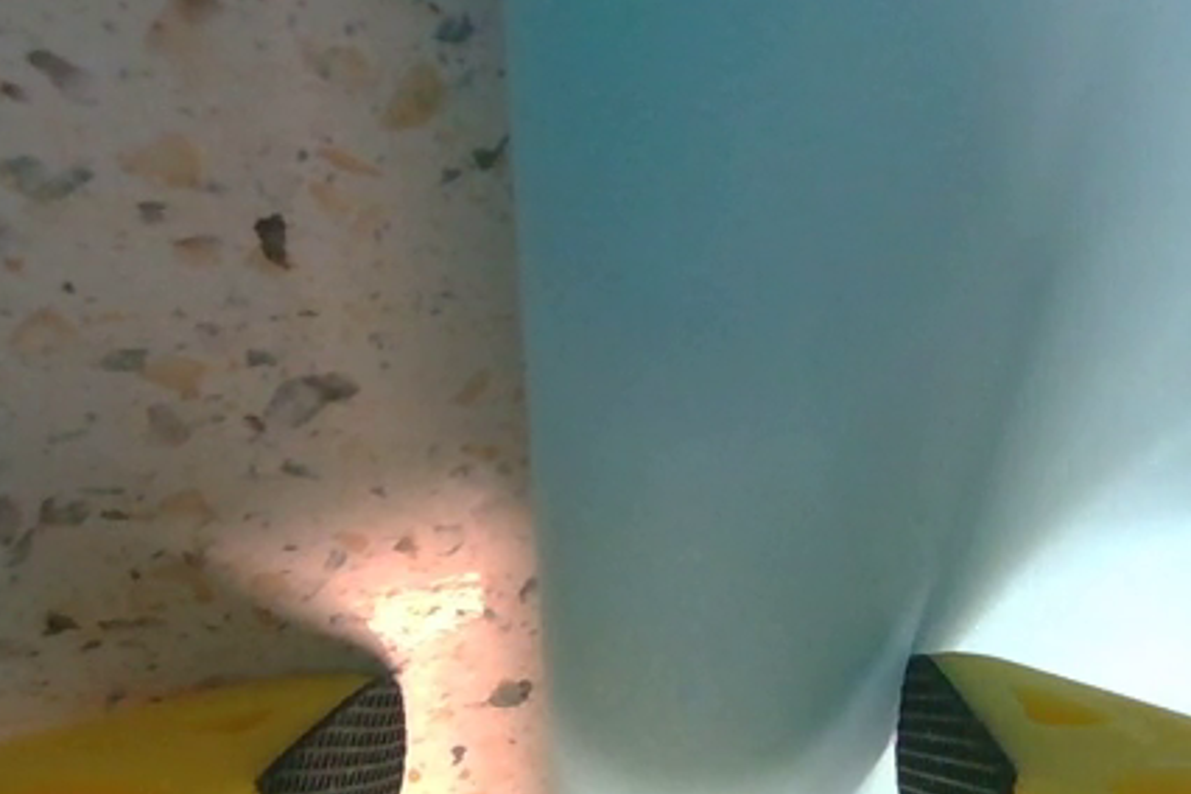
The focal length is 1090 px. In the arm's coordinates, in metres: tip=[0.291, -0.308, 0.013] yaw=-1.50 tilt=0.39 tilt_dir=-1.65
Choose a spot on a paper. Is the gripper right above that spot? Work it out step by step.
Paper: pixel (901, 194)
Where the gripper would land: (626, 684)
Offset right in the image ≈ 0.022 m
Offset up in the image ≈ 0.043 m
Image right, in the arm's axes = (cos(yaw), sin(yaw)) = (cos(-1.50), sin(-1.50)) = (0.071, -0.997)
Image up, in the arm's axes = (-sin(yaw), cos(yaw)) = (0.997, 0.071)
Move = offset right * image right + offset up * image up = 0.022 * (0.071, -0.997) + 0.043 * (0.997, 0.071) = (0.044, -0.019) m
New position = tip + move = (0.291, -0.308) + (0.044, -0.019) = (0.335, -0.327) m
Distance to move = sqrt(0.044^2 + (-0.019)^2) = 0.048 m
Lined up (within 0.02 m)? 0.048 >= 0.02, so no
